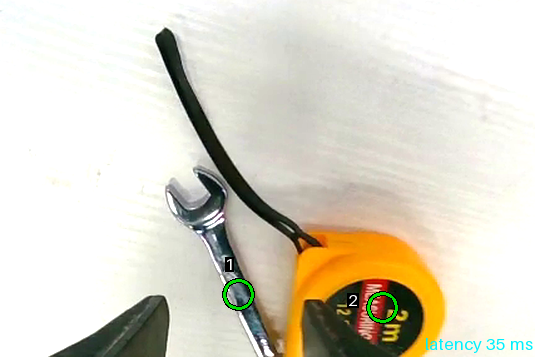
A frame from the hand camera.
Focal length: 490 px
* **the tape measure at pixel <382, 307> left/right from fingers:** 2.0 in to the right.
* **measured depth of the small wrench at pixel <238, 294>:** 7.5 in.
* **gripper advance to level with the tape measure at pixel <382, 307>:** 0.5 in.
